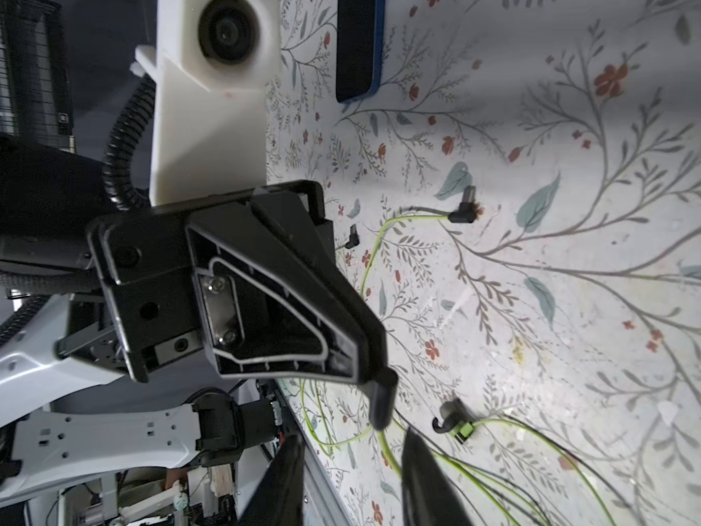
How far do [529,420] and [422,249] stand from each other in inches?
4.85

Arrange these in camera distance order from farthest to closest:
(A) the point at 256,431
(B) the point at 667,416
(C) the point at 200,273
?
1. (A) the point at 256,431
2. (B) the point at 667,416
3. (C) the point at 200,273

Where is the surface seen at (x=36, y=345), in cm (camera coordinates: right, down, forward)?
(-20.7, 5.1, 23.3)

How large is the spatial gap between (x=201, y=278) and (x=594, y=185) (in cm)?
17.1

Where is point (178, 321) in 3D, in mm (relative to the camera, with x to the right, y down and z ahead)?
(-62, 20, 128)

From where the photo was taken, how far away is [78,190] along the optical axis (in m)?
0.165

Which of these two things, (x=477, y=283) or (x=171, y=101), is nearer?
(x=171, y=101)

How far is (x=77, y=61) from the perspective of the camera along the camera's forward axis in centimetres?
57.3

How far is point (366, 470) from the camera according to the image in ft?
1.145

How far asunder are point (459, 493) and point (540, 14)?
27.5 cm

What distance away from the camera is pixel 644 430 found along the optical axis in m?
0.145

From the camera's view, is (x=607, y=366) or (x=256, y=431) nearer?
(x=607, y=366)

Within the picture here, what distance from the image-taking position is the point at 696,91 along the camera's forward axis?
0.125 metres

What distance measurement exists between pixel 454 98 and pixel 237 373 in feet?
0.660

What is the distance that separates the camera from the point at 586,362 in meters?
0.164

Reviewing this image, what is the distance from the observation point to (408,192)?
0.270 meters

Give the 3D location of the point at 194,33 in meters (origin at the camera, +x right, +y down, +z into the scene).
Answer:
(-0.043, -0.060, 0.097)

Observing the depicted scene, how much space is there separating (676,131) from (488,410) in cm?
16.3

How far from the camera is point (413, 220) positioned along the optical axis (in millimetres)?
267

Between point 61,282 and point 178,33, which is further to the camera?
point 61,282

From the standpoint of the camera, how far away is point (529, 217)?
0.185 meters

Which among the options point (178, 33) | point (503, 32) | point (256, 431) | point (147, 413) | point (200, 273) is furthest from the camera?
point (256, 431)

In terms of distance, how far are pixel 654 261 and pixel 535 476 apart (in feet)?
0.402
